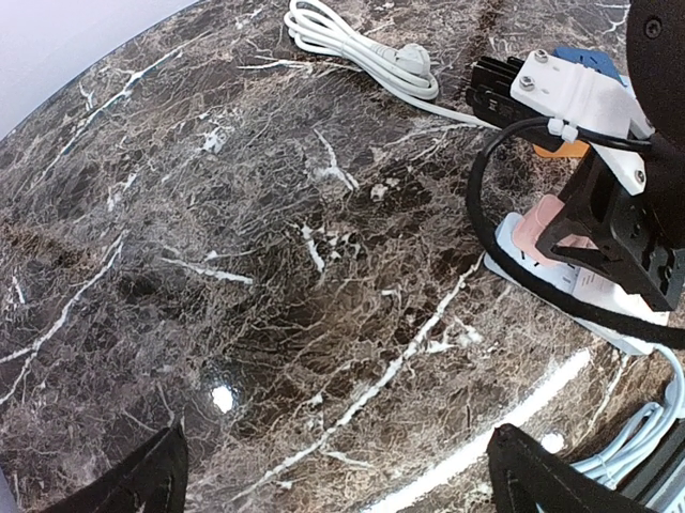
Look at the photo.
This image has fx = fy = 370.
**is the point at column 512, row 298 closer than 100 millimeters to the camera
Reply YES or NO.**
NO

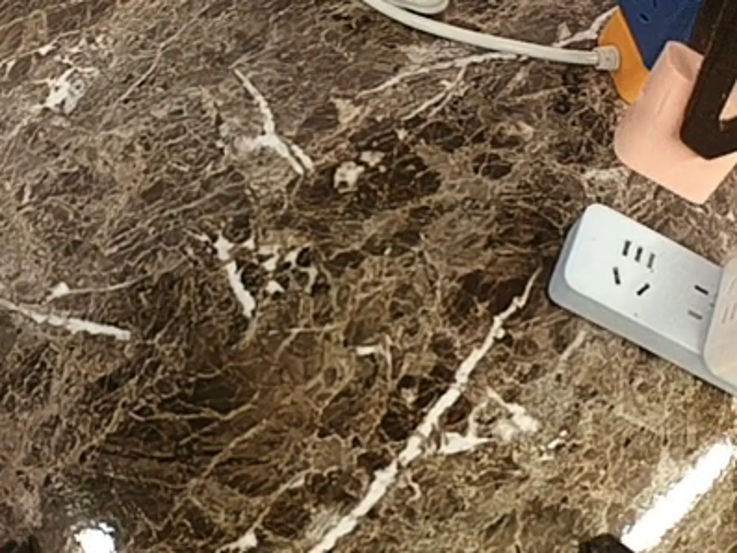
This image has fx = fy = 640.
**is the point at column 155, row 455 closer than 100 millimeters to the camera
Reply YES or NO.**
NO

